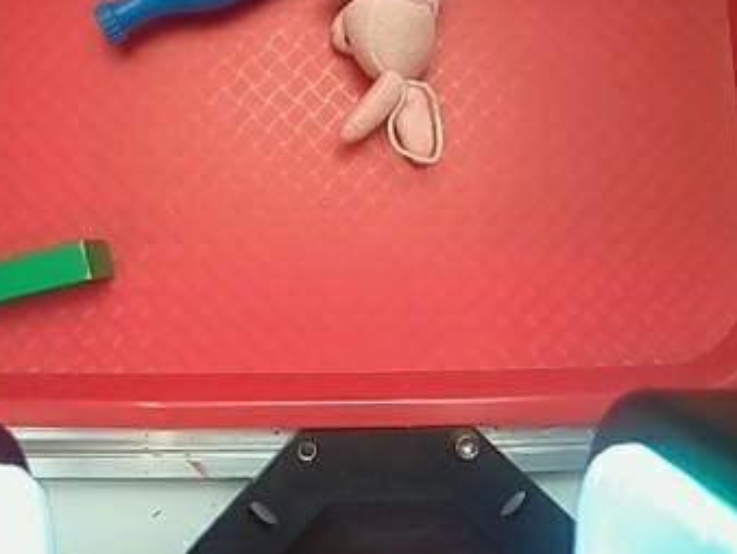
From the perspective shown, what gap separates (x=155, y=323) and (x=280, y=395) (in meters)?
0.058

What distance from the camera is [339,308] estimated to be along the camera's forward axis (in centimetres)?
29.4

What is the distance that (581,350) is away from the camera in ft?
0.989

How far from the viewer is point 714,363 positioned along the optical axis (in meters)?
0.302

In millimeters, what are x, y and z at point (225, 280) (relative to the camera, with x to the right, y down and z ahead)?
(-57, 2, 291)

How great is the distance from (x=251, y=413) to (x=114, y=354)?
6.2 cm

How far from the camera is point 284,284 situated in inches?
11.51

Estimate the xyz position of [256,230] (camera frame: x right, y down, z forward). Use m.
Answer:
(-0.045, -0.019, 0.291)

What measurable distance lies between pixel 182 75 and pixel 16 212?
0.296 feet

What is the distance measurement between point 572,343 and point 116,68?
21.9cm

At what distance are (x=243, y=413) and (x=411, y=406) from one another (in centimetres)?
6.5

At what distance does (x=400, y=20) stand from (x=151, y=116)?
109mm

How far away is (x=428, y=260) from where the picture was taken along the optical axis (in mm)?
297

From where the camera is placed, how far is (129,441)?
28.9 centimetres

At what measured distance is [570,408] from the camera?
29.1 centimetres

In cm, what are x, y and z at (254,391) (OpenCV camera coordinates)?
(-4.5, 4.5, 28.6)

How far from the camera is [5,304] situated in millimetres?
284

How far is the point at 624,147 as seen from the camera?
0.991 ft
